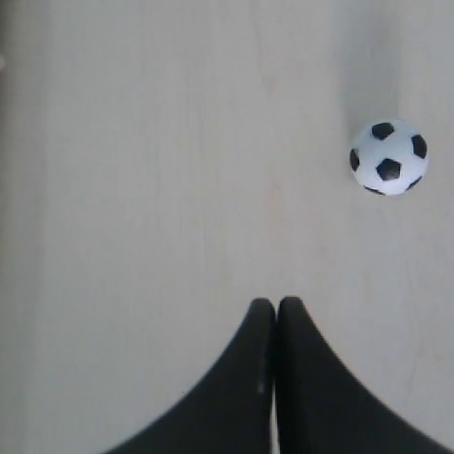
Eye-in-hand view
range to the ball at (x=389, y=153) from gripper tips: 11 centimeters.
